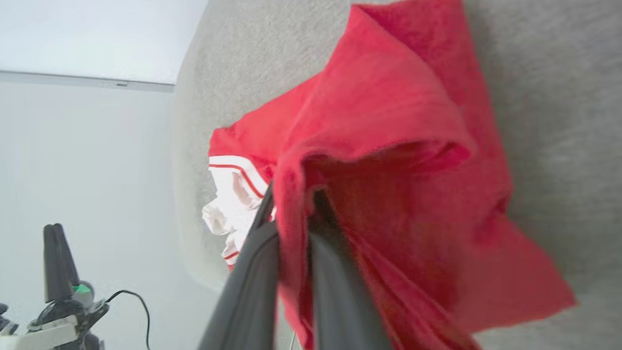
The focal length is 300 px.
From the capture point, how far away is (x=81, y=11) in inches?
24.73

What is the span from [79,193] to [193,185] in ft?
1.993

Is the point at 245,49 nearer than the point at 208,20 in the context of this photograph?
Yes

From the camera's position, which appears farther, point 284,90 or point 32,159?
point 32,159

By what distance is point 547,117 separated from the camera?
11.7cm

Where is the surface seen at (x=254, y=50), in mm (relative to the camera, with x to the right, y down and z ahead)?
(-57, -126, 291)

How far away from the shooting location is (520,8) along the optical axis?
11.9cm

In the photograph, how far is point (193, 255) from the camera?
0.509 m

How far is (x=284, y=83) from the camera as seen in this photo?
0.818ft

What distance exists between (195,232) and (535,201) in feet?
1.532

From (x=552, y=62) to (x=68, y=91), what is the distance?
1.264 m

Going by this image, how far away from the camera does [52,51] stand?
2.437 ft

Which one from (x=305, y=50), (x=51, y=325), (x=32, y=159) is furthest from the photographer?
(x=32, y=159)

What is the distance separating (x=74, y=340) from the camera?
308 mm

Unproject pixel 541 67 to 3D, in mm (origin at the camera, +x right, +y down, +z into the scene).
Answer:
(90, -42, 116)

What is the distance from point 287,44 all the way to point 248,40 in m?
0.085

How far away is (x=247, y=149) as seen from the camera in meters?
0.300
